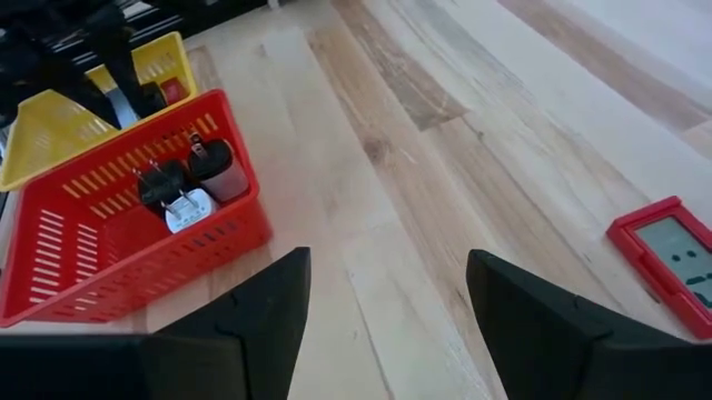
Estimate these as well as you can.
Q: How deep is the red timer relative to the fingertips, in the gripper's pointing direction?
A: About 6.6 cm.
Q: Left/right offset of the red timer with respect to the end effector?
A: Right: 14.2 cm.
